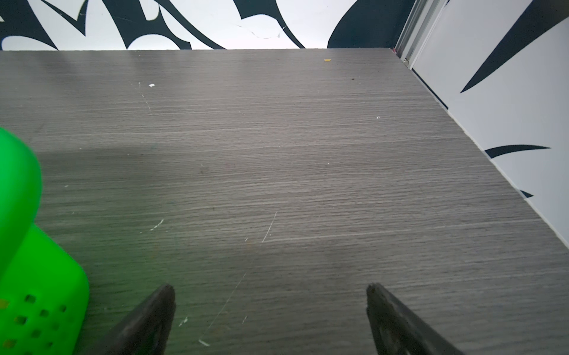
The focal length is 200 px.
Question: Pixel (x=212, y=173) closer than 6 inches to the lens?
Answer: no

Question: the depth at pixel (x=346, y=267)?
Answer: That's 5.9 inches.

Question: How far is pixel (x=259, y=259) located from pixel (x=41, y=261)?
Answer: Straight line: 4.7 inches.

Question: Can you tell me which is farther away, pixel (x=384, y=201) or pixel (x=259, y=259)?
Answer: Farther: pixel (x=384, y=201)

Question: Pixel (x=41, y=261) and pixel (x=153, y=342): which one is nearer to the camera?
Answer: Pixel (x=153, y=342), by the look of it.

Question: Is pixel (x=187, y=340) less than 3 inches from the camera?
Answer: no

